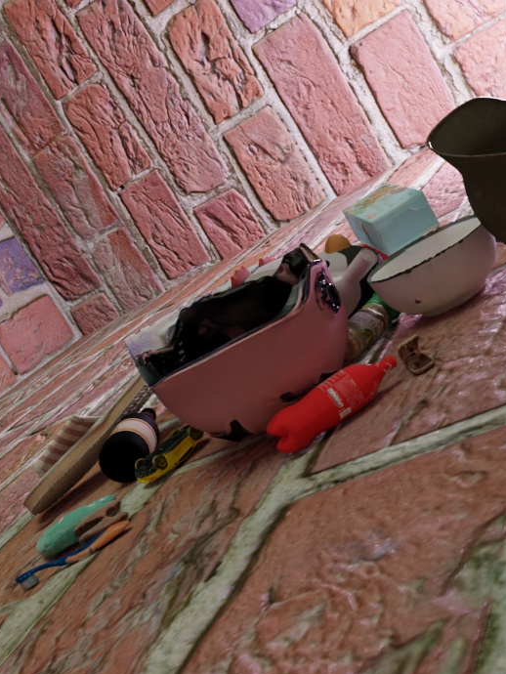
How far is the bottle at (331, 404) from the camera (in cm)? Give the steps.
Edges: (276, 445), (397, 362)
True size ≈ 14.0 cm
Size in the image = √((397 - 276)² + (445 - 362)²) = 147 px
Focal length ≈ 900 px
Distance = focal length × true size / size in the image = 900 × 14.0 / 147 = 85.7 cm
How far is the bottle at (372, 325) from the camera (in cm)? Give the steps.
Edges: (393, 308), (345, 361)
True size ≈ 8.6 cm
Size in the image = √((393 - 345)² + (361 - 308)²) = 72 px
Distance = focal length × true size / size in the image = 900 × 8.6 / 72 = 107.5 cm
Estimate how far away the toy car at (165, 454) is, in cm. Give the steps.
Edges: (137, 481), (199, 430)
True size ≈ 9.4 cm
Size in the image = √((199 - 137)² + (481 - 430)²) = 80 px
Distance = focal length × true size / size in the image = 900 × 9.4 / 80 = 105.8 cm
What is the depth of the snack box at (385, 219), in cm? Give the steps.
Edges: (357, 239), (426, 197)
True size ≈ 10.4 cm
Size in the image = √((426 - 357)² + (239 - 197)²) = 81 px
Distance = focal length × true size / size in the image = 900 × 10.4 / 81 = 115.6 cm
